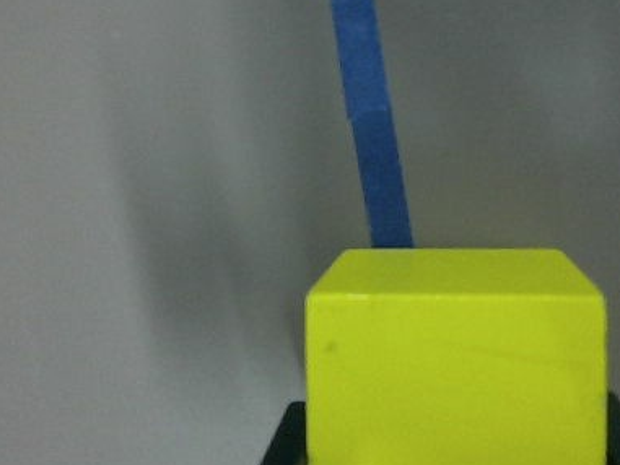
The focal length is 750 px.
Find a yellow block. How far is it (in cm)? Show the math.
Location: (458, 358)
Edges: (308, 401), (604, 401)
Apparent span = 604 − 308 = 296 px
Physical span ≈ 5.0 cm
Distance from the camera = focal length × physical span ÷ apparent span = 750 × 5.0 ÷ 296 = 12.7 cm
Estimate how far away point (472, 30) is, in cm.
17.2
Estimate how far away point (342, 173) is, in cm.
17.7
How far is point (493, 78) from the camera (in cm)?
17.2
